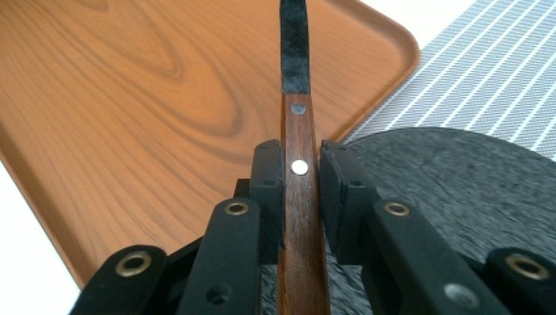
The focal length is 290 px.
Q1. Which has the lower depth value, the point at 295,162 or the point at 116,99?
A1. The point at 295,162 is in front.

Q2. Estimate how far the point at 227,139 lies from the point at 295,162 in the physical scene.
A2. Just about 98 mm.

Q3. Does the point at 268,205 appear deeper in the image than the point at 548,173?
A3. No

